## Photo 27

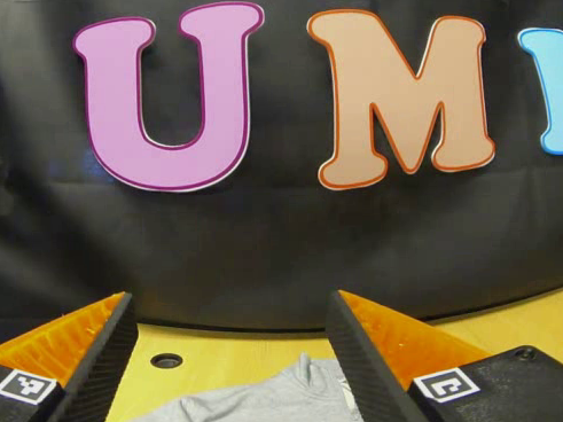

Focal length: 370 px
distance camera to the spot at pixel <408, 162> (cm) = 56.9
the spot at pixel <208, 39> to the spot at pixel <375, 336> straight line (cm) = 50.9
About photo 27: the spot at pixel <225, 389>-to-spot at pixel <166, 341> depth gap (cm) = 13.7
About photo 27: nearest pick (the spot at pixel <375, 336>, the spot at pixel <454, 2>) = spot at pixel <375, 336>
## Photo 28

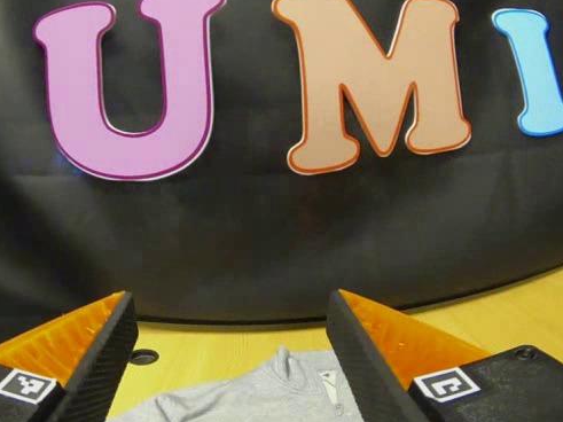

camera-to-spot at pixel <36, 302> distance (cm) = 57.5
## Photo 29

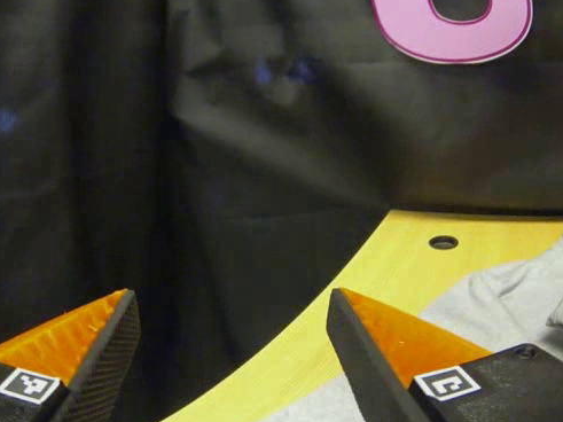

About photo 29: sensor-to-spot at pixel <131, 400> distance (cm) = 61.7
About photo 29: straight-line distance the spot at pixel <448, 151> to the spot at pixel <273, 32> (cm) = 42.0
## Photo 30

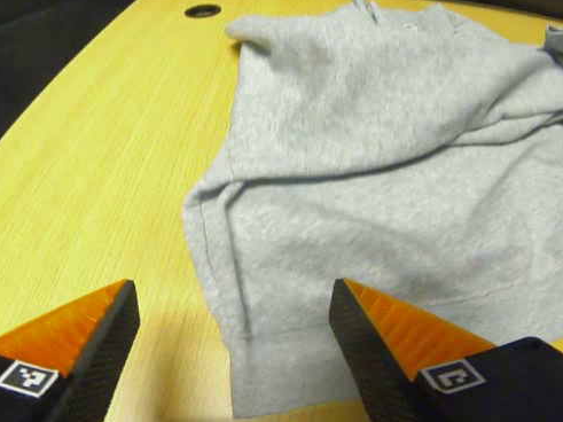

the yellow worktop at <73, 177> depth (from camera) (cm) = 25.8
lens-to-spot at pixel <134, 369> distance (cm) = 17.7
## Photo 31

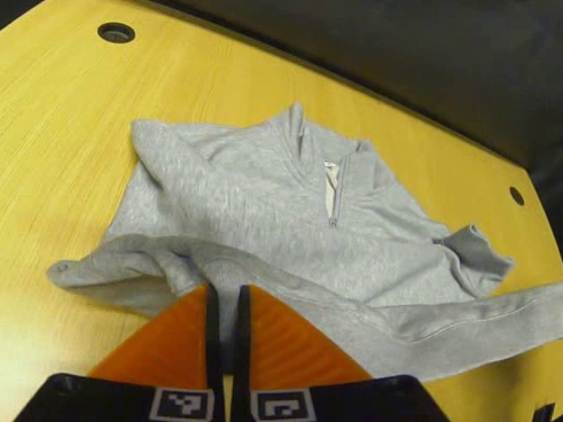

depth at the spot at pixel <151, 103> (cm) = 36.8
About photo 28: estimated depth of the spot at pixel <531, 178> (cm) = 58.0
